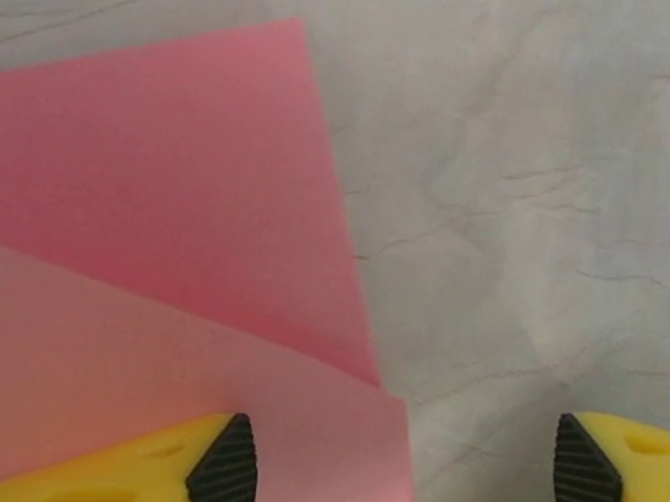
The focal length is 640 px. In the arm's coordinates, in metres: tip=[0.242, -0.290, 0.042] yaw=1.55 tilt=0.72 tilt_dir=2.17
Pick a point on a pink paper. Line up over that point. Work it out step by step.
Pink paper: pixel (163, 170)
Where the gripper would land: (325, 399)
Gap right in the picture ≈ -0.027 m
Gap up in the picture ≈ 0.040 m
Picture right, in the arm's axes = (cos(yaw), sin(yaw)) = (cos(1.55), sin(1.55)) = (0.021, 1.000)
Picture up, in the arm's axes = (-sin(yaw), cos(yaw)) = (-1.000, 0.021)
Move = gap right × picture right + gap up × picture up = -0.027 × (0.021, 1.000) + 0.040 × (-1.000, 0.021) = (-0.041, -0.026) m
Goal = tip + move = (0.242, -0.290) + (-0.041, -0.026) = (0.201, -0.316) m
Length of the move = √((-0.041)² + (-0.026)²) = 0.049 m
Lined up before the move (within 0.02 m)? 0.049 ≥ 0.02, so no
